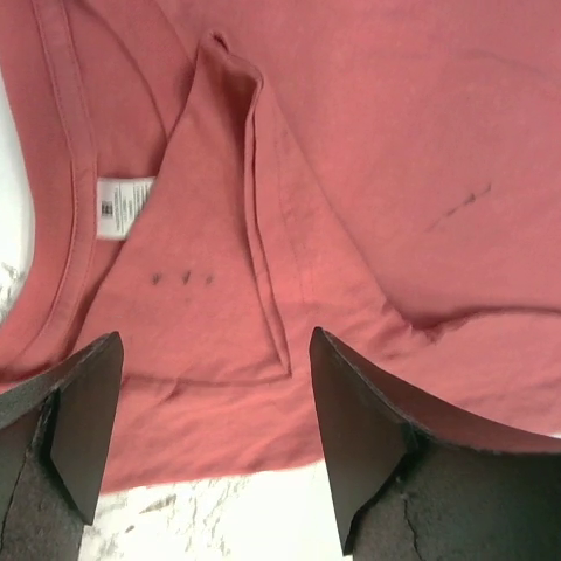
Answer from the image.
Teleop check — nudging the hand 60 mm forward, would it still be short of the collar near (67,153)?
yep
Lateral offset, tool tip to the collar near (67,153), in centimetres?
left by 6.1
